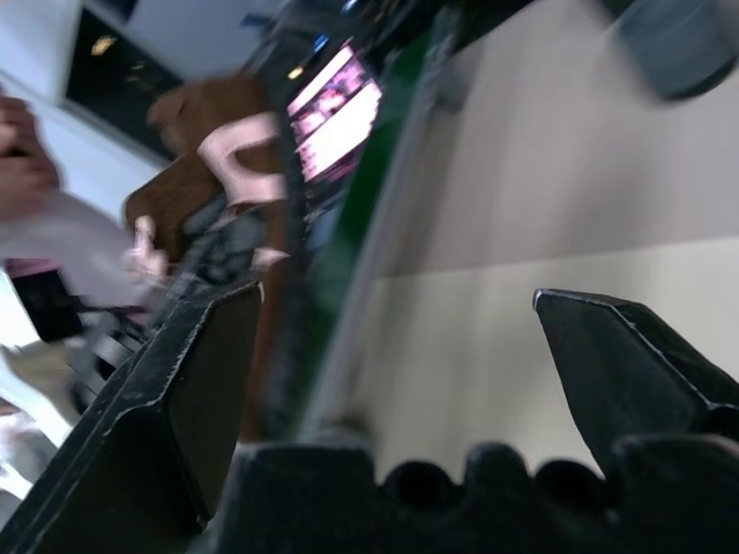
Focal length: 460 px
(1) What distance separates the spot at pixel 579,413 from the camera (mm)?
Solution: I'd estimate 88 millimetres.
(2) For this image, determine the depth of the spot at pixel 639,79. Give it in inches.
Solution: It's roughly 12.7 inches from the lens.
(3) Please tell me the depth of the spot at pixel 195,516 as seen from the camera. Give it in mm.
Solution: I'd say 68 millimetres.
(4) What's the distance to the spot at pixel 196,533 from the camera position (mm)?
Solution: Its depth is about 68 millimetres.
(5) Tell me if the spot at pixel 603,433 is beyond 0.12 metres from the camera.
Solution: nope
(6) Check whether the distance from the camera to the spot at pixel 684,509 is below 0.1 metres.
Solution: yep
